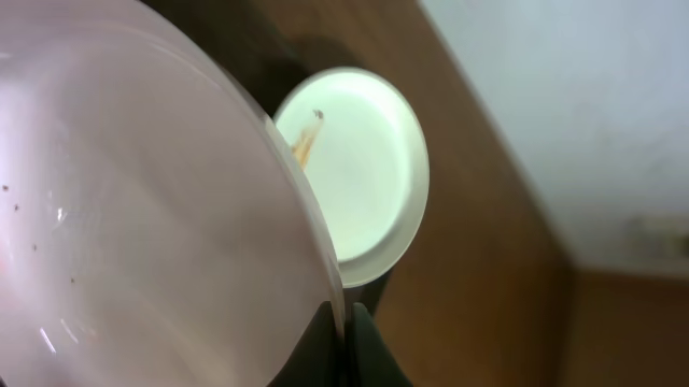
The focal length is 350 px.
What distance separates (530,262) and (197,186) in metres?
0.695

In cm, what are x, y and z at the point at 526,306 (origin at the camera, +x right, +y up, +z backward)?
(34.1, -21.1, -63.8)

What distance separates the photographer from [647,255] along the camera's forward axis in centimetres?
68.5

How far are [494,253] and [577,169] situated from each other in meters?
0.198

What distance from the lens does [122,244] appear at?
12.5cm

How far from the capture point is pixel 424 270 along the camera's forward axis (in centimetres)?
42.5

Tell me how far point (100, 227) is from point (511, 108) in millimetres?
545

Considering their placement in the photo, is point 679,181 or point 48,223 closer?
point 48,223

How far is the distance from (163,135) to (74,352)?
9.0 centimetres

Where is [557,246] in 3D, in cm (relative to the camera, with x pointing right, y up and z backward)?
(47.9, -12.1, -76.9)

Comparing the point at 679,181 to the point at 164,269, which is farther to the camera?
the point at 679,181

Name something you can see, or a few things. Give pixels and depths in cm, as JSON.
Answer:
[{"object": "white plate", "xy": [141, 215], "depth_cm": 12.3}]

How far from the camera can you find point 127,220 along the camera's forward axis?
12.4 centimetres

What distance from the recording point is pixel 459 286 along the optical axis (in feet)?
1.570

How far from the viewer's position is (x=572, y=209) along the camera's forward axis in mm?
660

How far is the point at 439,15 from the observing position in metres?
0.447

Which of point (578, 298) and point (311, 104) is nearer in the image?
point (311, 104)

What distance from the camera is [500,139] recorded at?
58.7 cm
